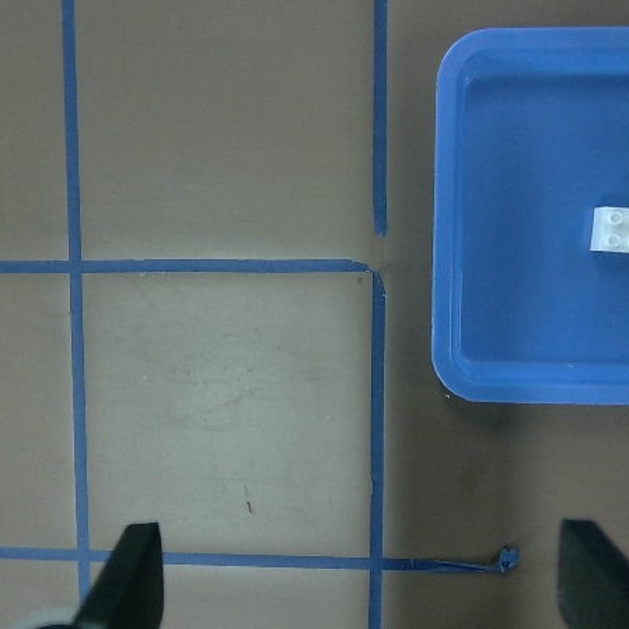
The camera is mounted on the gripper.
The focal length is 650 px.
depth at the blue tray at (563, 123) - 48.7 centimetres
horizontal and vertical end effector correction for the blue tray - right 17.3 centimetres / up 14.8 centimetres
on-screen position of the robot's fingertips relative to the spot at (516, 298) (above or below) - below
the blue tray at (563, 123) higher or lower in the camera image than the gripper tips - higher
